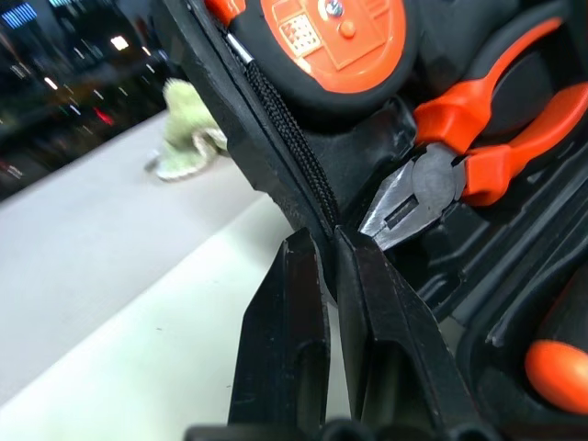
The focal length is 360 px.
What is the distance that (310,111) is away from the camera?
0.103 metres

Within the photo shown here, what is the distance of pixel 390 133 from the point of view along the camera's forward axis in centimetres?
12.7

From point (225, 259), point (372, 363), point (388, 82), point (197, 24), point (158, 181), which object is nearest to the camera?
point (372, 363)

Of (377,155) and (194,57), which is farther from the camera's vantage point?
(377,155)

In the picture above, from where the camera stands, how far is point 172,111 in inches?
13.47

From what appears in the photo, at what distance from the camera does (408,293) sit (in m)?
0.071

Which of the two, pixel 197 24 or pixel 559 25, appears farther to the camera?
pixel 559 25

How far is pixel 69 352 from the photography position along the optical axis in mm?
189

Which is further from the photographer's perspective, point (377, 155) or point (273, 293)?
point (377, 155)

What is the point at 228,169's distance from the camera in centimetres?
29.9

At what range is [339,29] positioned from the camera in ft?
0.326

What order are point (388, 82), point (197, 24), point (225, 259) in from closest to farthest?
point (197, 24)
point (388, 82)
point (225, 259)

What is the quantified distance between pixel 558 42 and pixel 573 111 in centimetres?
2.6

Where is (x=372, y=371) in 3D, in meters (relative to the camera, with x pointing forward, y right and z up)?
(0.063, 0.014, -0.026)

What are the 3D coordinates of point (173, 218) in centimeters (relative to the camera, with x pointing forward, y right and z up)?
(26.0, -8.5, 0.2)

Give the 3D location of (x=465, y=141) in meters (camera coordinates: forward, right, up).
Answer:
(0.122, 0.058, 0.027)

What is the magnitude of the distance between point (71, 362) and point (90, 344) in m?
0.012

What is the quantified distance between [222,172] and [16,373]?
0.184 m

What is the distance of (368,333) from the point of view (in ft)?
0.204

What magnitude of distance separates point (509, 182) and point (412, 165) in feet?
0.142

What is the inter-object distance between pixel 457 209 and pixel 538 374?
0.175ft

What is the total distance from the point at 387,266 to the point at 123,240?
0.231 metres

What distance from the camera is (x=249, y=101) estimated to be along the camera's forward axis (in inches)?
3.59
